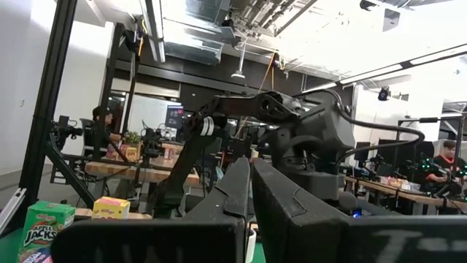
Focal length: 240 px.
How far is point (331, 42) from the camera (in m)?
4.091
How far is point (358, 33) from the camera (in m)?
3.670
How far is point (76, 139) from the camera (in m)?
2.075
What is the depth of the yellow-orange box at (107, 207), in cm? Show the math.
Physical span ≈ 8.3 cm
Opposite edges: (94, 207), (129, 208)
Apparent span = √((129 − 94)² + (208 − 207)²) = 35 px
Distance = focal length × physical span / apparent span = 240 × 8.3 / 35 = 56.9 cm
